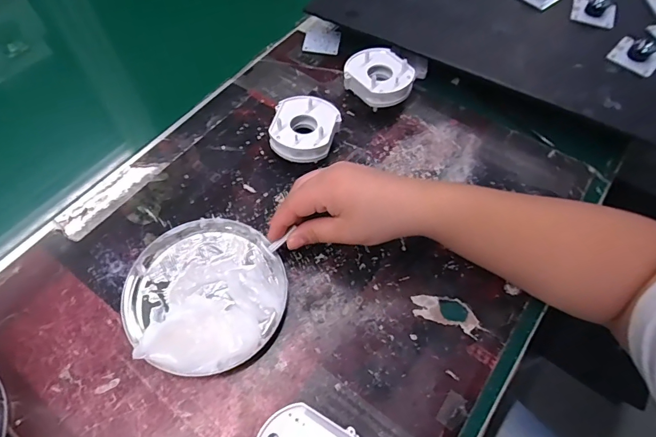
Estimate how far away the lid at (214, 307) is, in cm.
32.4
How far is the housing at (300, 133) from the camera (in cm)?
39.5
